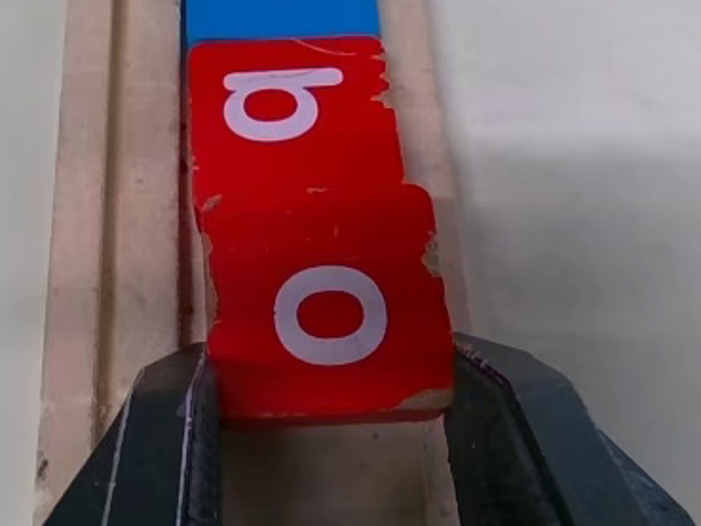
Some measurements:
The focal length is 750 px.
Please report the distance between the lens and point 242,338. 9.0 cm
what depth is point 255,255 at 9.5 cm
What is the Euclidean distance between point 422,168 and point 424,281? 3.1 cm
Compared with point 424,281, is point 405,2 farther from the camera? Yes
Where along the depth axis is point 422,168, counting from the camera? 12.4 cm
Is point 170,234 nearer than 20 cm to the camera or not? Yes
